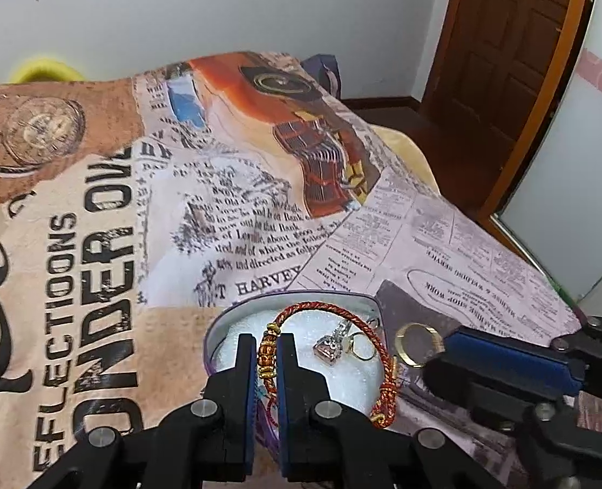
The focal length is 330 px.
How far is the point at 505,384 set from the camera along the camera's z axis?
85 mm

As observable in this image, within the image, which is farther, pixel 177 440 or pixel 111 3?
pixel 111 3

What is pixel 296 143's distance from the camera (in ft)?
1.351

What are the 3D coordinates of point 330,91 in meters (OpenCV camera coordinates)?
(0.133, -0.646, 1.299)

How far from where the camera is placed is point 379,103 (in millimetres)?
1922

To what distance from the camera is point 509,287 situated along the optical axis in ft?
0.817

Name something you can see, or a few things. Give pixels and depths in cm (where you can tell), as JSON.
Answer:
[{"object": "thin gold ring", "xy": [363, 348]}, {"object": "gold hoop", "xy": [414, 345]}, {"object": "pink stone", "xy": [330, 348], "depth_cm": 17.2}, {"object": "newspaper-and-vintage-car print blanket", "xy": [63, 248], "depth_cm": 19.8}, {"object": "bed", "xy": [457, 248], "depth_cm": 27.0}, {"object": "red-and-gold braided cord bracelet", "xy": [322, 310]}]

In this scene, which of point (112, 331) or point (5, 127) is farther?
point (5, 127)

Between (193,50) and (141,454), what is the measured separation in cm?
140.0

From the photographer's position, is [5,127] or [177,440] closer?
[177,440]

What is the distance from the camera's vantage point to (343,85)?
5.490ft

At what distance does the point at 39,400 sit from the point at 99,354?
51mm

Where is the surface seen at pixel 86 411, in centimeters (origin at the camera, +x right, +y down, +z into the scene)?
(-11.0, 8.7, 13.0)

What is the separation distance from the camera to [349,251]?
253 mm

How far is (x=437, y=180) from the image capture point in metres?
1.520

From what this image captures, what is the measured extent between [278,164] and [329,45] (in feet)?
4.751

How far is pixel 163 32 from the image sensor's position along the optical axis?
995mm

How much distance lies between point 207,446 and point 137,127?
0.448 meters
